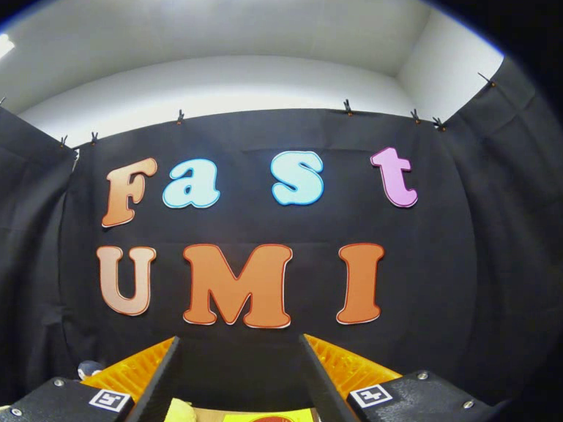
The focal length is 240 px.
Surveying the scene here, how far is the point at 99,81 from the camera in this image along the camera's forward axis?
1.41 metres

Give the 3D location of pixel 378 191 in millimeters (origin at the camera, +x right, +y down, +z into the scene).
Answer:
(371, -91, 864)

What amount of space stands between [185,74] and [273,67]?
0.58 meters

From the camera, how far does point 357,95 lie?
3.928ft

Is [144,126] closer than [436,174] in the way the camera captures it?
No

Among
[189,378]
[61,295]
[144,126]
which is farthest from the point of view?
[144,126]

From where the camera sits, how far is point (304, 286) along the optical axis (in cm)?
73.5

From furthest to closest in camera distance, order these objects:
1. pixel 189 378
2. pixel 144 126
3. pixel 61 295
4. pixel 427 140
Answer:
pixel 144 126 → pixel 427 140 → pixel 61 295 → pixel 189 378

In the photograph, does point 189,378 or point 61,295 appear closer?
point 189,378

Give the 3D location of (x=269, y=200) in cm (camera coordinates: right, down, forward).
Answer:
(-4.0, -4.2, 85.4)

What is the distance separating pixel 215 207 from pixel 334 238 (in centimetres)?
43.7

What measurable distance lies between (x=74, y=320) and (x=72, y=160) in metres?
1.05

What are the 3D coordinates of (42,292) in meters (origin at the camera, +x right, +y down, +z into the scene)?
(-1.040, 0.374, 0.602)

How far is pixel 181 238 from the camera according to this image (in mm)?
809

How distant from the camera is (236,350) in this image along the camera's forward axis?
64.9 centimetres

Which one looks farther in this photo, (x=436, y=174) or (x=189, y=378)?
(x=436, y=174)

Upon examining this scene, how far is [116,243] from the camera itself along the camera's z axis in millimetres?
811

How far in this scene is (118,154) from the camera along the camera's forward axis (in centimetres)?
99.4

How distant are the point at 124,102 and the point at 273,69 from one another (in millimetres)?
1012

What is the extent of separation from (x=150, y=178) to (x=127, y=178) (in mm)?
137

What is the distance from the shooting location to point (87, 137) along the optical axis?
3.720 feet

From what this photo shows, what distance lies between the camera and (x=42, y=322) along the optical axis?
0.52m

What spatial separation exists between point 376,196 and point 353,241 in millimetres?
223
